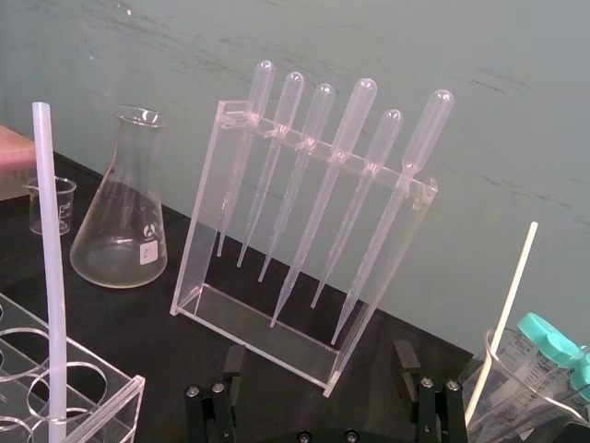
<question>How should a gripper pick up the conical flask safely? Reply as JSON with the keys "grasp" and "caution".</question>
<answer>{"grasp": "close gently around the narrow neck, just below the rim, and lift straight up", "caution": "it looks like glass, so avoid squeezing hard or knocking it against the nearby beaker and rack"}</answer>
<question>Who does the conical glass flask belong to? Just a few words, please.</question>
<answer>Can't tell from the photo.</answer>
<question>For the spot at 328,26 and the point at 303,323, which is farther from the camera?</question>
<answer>The spot at 328,26.</answer>
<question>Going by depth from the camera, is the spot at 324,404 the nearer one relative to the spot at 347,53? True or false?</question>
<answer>True.</answer>
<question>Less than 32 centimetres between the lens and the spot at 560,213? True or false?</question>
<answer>False.</answer>
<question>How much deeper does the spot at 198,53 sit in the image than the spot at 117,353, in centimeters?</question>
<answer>41.6 centimetres.</answer>
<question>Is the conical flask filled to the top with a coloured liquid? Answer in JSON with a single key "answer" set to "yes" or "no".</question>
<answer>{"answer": "no"}</answer>
